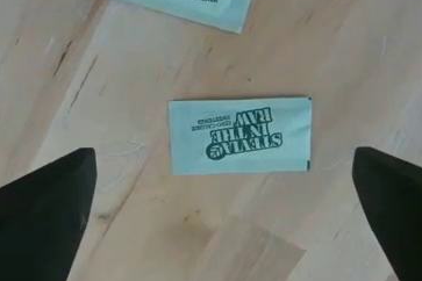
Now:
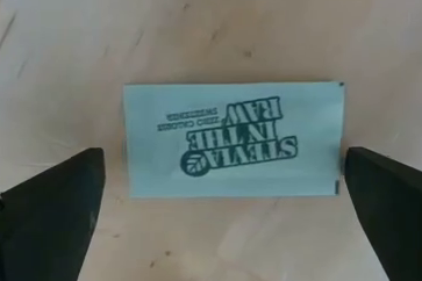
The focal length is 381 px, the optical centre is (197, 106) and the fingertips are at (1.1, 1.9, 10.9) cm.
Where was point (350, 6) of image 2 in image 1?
[315, 49]
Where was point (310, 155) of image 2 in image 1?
[291, 144]
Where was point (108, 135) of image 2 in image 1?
[158, 133]
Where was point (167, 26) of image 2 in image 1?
[198, 63]
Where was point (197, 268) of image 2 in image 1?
[216, 221]
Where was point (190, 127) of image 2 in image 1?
[212, 127]
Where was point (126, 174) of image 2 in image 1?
[169, 159]
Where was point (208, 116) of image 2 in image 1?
[224, 120]
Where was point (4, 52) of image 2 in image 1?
[89, 81]
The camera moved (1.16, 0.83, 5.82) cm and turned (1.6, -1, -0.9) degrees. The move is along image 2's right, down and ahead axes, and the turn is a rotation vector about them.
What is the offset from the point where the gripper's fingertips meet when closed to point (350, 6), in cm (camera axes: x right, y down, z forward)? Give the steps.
Match in image 1: (315, 49)
Lens distortion: small
Without the rotation = (315, 49) rotated by (-1.6, 1, 0.9) degrees = (323, 61)
Disparity in y = 61 - 6 = 55 px
Pixels from centre = 61 - 106 = -45 px
Depth = (focal length * move down - pixels from centre * move ahead) / disparity = (381 * 0.83 - (-45) * 5.82) / 55 = (316.23 - (-261.9)) / 55 = 578.13 / 55 = 10.5 cm
Right of the camera = (x - centre x) * depth / focal length = (350 - 197) * 10.5 / 381 = 4.2 cm
Down from the camera = (y - centre y) * depth / focal length = (6 - 106) * 10.5 / 381 = -2.8 cm
Offset = (right, down, depth) - fingertips = (4.2, -2.8, 10.5) - (1.1, 1.9, 10.9) = (3.1, -4.7, -0.4) cm
Between the fingers? no
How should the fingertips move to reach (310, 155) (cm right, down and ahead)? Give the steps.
Match in image 1: (291, 144)
Lens distortion: small, but there's too little parallax to triangulate reliably
Depth: about 11.1 cm
Right of the camera = (x - centre x) * depth / focal length = (310 - 197) * 11.1 / 381 = 3.3 cm
Down from the camera = (y - centre y) * depth / focal length = (155 - 106) * 11.1 / 381 = 1.4 cm
Offset = (right, down, depth) - fingertips = (3.3, 1.4, 11.1) - (1.1, 1.9, 10.9) = (2.2, -0.5, 0.2) cm
Between the fingers? maybe
